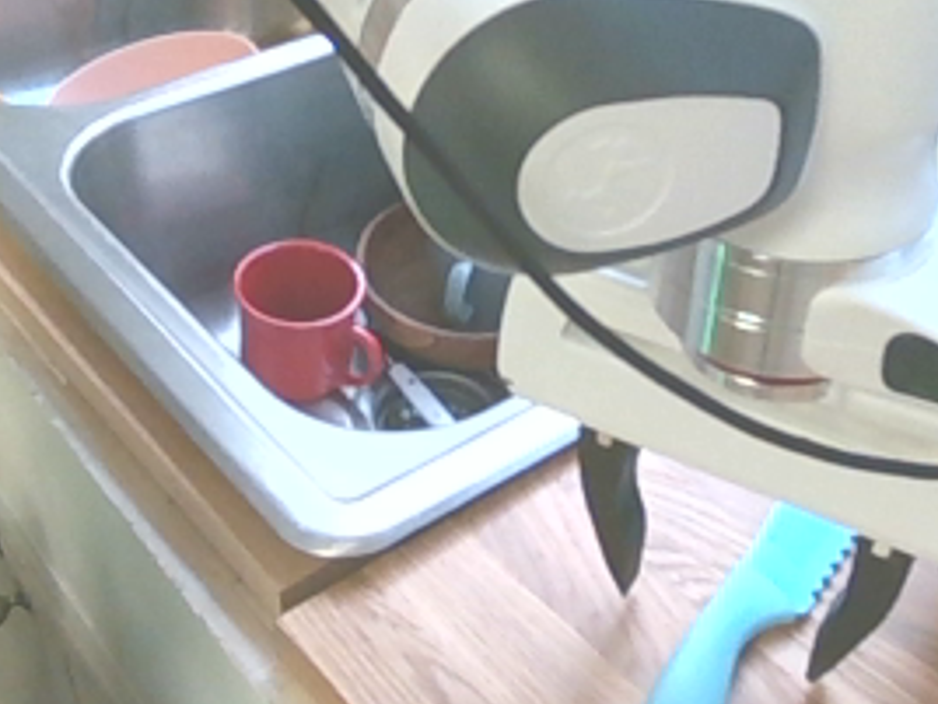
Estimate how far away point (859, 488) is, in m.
0.463
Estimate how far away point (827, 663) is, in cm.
52.7
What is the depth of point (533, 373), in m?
0.521
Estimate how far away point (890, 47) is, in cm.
35.8
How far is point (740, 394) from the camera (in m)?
0.473
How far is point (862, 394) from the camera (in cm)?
42.8
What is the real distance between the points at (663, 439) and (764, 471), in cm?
3.8
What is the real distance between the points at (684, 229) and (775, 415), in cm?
13.5
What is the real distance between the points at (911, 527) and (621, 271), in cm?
12.8
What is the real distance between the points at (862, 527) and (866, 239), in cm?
12.5
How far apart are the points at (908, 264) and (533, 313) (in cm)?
14.1
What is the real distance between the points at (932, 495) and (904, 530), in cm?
2.0
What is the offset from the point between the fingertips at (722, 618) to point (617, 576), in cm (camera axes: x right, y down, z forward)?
-4.2, -1.6, 0.6
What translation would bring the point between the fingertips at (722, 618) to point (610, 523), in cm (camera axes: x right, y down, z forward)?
-4.7, -4.0, -0.9
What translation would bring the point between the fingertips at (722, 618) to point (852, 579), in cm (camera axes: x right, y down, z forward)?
3.2, -3.1, -6.6
